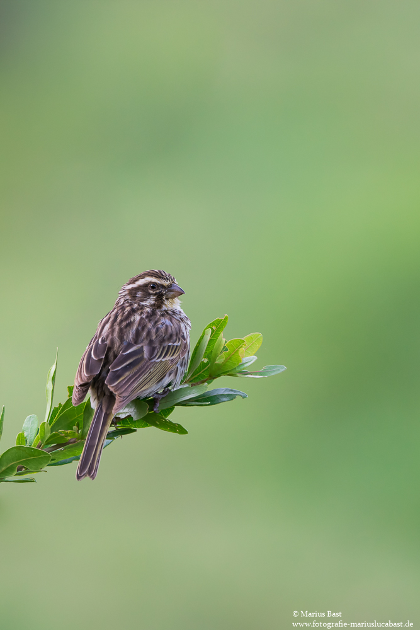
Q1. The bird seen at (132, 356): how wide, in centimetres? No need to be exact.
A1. 5 cm.

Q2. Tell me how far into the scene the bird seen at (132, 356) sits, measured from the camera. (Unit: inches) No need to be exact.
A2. 17 in.

